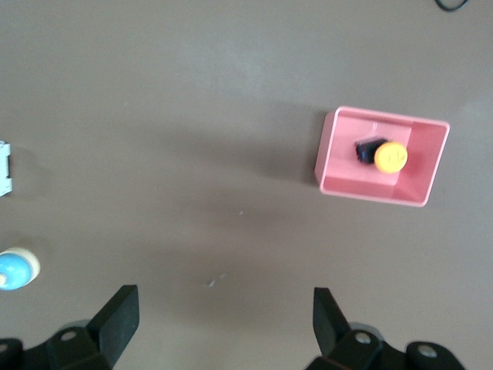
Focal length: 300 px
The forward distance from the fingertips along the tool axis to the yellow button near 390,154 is 0.20 meters.
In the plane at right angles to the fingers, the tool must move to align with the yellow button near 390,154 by 0.18 meters to the right and 0.07 meters up.
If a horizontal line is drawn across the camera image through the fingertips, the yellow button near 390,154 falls above it.
